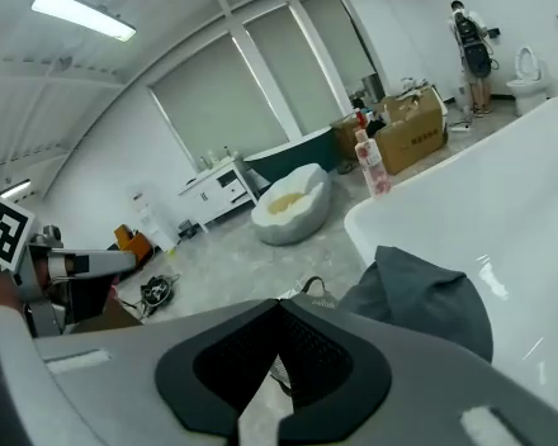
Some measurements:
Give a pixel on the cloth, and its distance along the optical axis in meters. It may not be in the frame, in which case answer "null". (429, 297), 0.2 metres
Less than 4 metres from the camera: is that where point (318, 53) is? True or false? True
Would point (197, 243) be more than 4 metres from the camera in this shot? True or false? False
